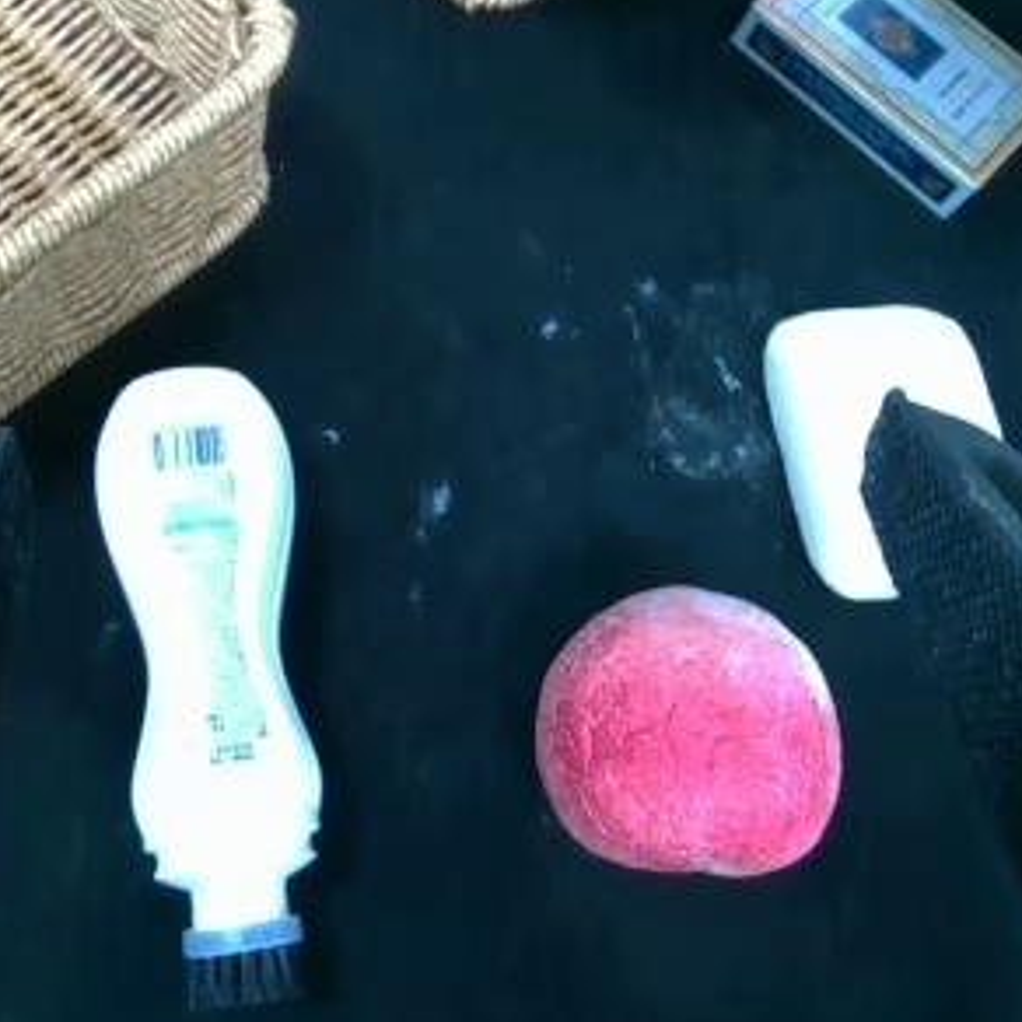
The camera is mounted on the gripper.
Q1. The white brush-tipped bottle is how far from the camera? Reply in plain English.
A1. It's 10.1 inches away.

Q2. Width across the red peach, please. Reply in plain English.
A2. Around 2.6 inches across.

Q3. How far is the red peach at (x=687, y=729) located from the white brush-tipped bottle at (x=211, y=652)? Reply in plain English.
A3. The distance is about 4.1 inches.

